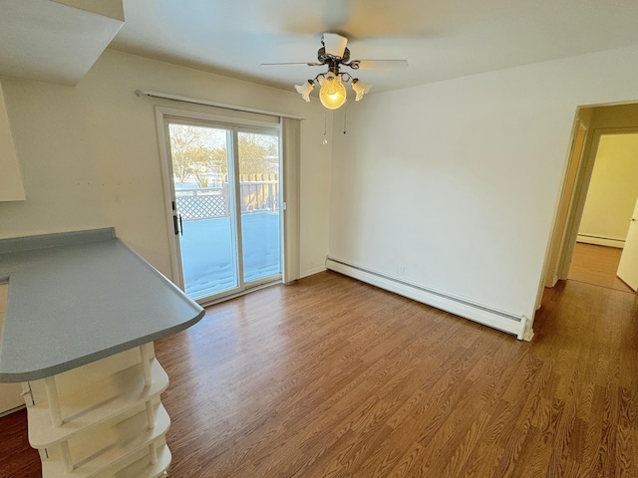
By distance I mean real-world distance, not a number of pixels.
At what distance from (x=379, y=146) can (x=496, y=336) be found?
251 centimetres

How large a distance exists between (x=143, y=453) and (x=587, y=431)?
98.2 inches

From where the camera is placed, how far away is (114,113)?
92.4 inches

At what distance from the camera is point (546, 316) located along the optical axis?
3174mm

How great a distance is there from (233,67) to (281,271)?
8.25 feet

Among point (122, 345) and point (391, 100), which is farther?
point (391, 100)

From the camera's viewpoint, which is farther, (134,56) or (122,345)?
(134,56)

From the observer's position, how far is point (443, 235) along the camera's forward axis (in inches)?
126

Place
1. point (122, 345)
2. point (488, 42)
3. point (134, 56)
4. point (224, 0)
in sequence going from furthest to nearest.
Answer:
point (134, 56)
point (488, 42)
point (224, 0)
point (122, 345)

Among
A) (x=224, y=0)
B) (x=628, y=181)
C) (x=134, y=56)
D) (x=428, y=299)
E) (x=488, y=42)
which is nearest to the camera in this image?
(x=224, y=0)

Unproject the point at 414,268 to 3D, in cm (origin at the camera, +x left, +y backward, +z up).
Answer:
(-119, -353, -37)

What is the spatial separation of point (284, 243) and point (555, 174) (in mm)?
2966

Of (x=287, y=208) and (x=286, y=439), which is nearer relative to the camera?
(x=286, y=439)

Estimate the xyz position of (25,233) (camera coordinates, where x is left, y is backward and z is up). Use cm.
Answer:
(214, -205, 4)

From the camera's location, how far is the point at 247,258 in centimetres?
368

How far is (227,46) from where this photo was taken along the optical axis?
2.18 meters

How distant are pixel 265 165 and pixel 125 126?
4.99 ft

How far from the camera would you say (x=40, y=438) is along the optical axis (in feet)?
2.91

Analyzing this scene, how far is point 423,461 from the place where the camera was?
1.58m

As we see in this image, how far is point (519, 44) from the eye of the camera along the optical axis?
2.04 meters

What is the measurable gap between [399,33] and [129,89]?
221 cm

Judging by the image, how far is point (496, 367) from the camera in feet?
7.68

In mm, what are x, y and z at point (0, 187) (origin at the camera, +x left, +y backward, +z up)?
(1924, -1705, 310)
